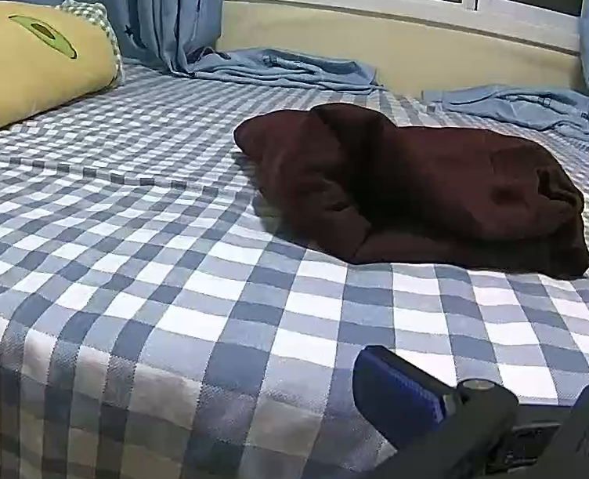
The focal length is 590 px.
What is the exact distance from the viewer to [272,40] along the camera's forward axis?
1682 mm

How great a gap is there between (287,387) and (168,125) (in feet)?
2.128

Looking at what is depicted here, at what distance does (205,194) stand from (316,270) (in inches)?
6.74

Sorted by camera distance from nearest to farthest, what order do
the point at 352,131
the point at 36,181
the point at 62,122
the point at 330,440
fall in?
the point at 330,440
the point at 352,131
the point at 36,181
the point at 62,122

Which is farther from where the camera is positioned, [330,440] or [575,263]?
[575,263]

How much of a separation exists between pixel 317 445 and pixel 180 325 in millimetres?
97

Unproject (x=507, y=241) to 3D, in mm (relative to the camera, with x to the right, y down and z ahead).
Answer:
(170, 3, 437)

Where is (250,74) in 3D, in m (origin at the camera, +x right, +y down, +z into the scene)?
(-0.113, -0.453, 1.544)

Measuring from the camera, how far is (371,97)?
4.873 ft

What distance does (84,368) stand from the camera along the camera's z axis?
10.76 inches

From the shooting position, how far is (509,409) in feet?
0.313

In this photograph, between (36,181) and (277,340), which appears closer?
(277,340)

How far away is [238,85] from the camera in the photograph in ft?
4.804

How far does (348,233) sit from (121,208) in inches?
7.48

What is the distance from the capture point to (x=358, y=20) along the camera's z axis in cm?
166.8

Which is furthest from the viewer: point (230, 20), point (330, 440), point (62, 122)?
point (230, 20)

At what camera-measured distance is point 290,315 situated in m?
0.331

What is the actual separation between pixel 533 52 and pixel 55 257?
1693 mm

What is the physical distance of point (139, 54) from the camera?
5.226 feet

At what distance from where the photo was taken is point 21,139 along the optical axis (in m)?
0.652

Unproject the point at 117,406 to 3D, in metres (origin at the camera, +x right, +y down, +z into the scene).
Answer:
(-0.087, 0.086, 0.276)

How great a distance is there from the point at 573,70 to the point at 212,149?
142.3 cm

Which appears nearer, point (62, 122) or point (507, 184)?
point (507, 184)
